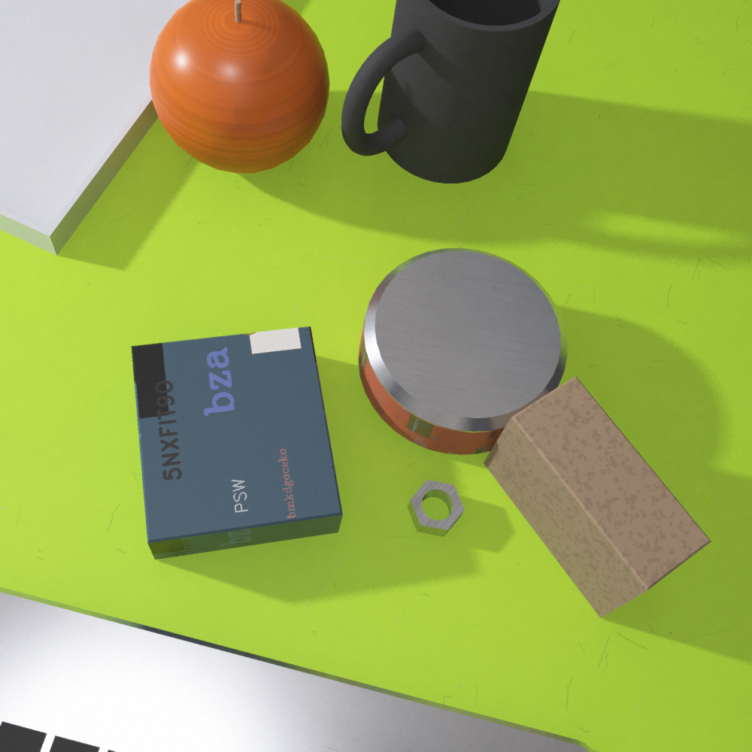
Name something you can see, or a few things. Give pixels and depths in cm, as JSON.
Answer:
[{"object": "can", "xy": [459, 348], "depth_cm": 38.1}, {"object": "mug", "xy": [449, 85], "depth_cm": 39.9}]

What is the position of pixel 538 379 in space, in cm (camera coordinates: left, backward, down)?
(-6.5, -37.9, 0.1)

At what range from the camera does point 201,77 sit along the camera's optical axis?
1.273 ft

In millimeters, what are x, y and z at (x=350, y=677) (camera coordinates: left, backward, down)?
(10, -357, 114)

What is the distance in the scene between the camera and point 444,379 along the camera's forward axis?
1.228 ft

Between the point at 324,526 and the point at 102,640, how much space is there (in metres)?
0.091

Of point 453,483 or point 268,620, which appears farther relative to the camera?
point 453,483

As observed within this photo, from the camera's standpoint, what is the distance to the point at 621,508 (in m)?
0.340

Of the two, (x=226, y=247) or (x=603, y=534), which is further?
(x=226, y=247)

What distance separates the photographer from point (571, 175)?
468mm

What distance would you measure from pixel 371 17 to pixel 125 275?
19.8cm

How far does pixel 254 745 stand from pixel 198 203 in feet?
0.785

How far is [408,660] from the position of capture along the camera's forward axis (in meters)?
0.361

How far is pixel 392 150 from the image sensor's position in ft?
1.495

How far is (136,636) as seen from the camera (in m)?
0.343

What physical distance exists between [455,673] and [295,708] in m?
0.064

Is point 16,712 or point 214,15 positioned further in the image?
point 214,15

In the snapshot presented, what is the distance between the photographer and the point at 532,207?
458 mm
